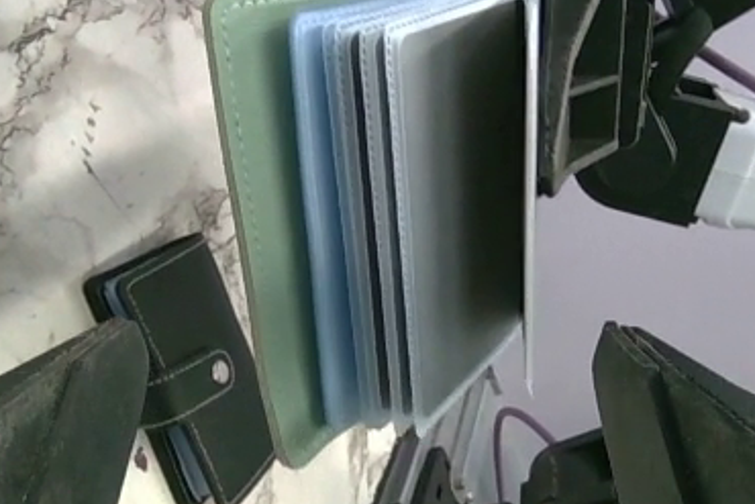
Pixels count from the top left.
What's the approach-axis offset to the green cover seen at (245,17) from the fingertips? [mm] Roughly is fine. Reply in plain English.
Projected onto the approach axis, the distance from the fingertips to the green cover comes to 38 mm.
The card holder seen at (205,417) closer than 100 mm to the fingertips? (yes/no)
No.
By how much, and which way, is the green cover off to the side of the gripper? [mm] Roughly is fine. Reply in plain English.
The TCP must translate sideways to align with the green cover, by 21 mm to the left.
